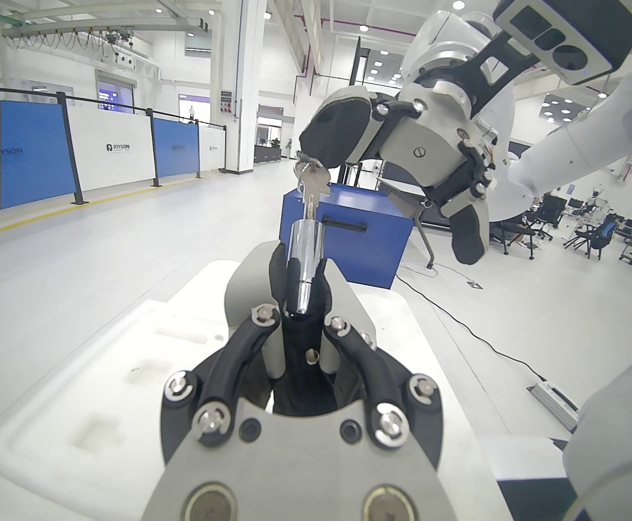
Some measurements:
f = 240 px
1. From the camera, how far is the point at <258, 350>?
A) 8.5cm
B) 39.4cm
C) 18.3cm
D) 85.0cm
A) 8.5cm
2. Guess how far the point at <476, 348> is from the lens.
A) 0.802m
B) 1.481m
B) 1.481m
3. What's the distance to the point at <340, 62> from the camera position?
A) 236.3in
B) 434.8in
A) 236.3in
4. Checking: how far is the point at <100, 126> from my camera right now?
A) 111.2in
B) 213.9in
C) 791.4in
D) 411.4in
A) 111.2in
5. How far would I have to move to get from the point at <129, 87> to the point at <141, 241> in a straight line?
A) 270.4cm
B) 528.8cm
B) 528.8cm
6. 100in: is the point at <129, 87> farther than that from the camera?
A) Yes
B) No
A) Yes
